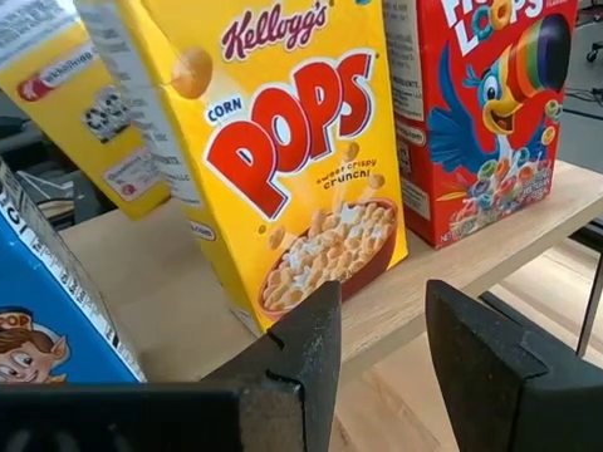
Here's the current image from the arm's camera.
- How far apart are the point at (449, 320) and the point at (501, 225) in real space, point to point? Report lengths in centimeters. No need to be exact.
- 12 centimeters
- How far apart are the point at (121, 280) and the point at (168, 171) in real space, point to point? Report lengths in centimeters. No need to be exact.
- 12 centimeters
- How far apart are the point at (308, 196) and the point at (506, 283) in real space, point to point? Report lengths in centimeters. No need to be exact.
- 28 centimeters
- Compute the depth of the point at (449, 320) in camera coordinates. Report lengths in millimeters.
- 82 millimeters
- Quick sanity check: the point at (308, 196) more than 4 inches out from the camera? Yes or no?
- yes
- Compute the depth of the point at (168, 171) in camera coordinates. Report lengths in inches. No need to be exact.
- 5 inches
